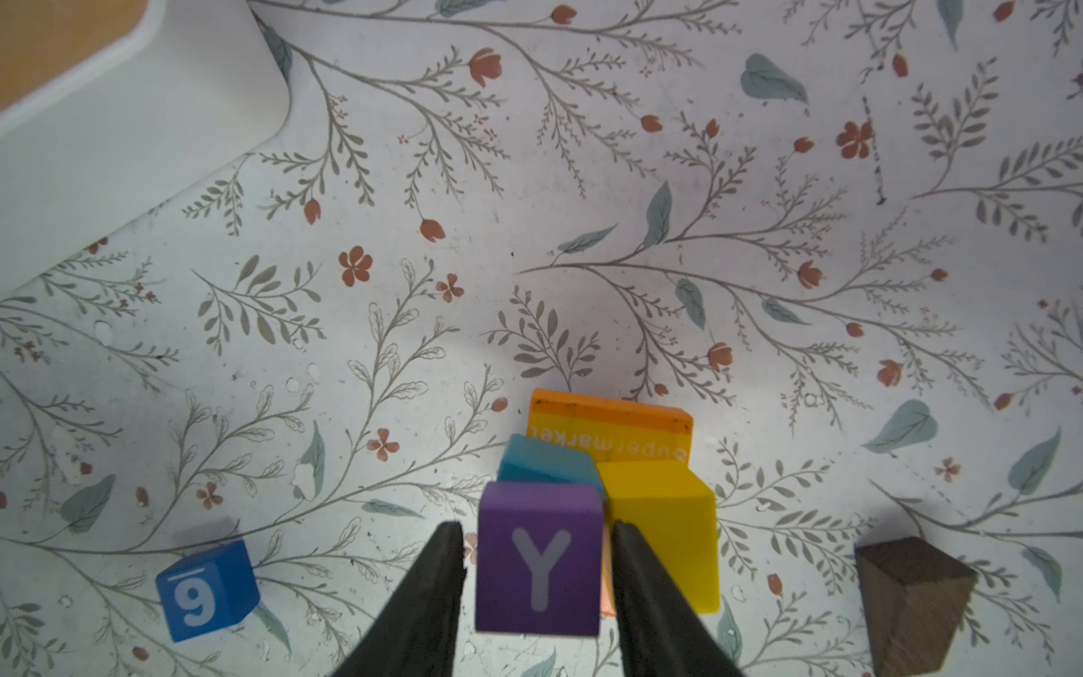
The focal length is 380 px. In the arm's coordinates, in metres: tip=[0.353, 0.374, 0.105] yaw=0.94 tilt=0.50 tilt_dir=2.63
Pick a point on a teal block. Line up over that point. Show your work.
Teal block: at (536, 461)
Going straight down, the gripper lands at: (534, 544)
Error right in the picture ~ 0.000 m
Error up in the picture ~ 0.015 m
Picture right, in the arm's axes = (cos(yaw), sin(yaw)) = (cos(0.94), sin(0.94)) = (0.590, 0.808)
Picture up, in the arm's axes = (-sin(yaw), cos(yaw)) = (-0.808, 0.590)
Move = error right * picture right + error up * picture up = 0.000 * (0.590, 0.808) + 0.015 * (-0.808, 0.590) = (-0.012, 0.009) m
Goal = tip + move = (0.353, 0.374) + (-0.012, 0.009) = (0.341, 0.383) m
Distance to move = sqrt((-0.012)**2 + 0.009**2) = 0.015 m
Lined up to begin with (within 0.02 m)? 0.015 < 0.02, so yes
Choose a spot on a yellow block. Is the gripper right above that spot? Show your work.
Yellow block: at (615, 429)
Going straight down, the gripper lands at: (534, 544)
Error right in the picture ~ 0.026 m
Error up in the picture ~ 0.018 m
Picture right, in the arm's axes = (cos(yaw), sin(yaw)) = (cos(0.94), sin(0.94)) = (0.590, 0.808)
Picture up, in the arm's axes = (-sin(yaw), cos(yaw)) = (-0.808, 0.590)
Move = error right * picture right + error up * picture up = 0.026 * (0.590, 0.808) + 0.018 * (-0.808, 0.590) = (0.001, 0.032) m
Goal = tip + move = (0.353, 0.374) + (0.001, 0.032) = (0.354, 0.406) m
Distance to move = sqrt(0.001**2 + 0.032**2) = 0.032 m
Lined up (within 0.02 m)? 0.032 >= 0.02, so no
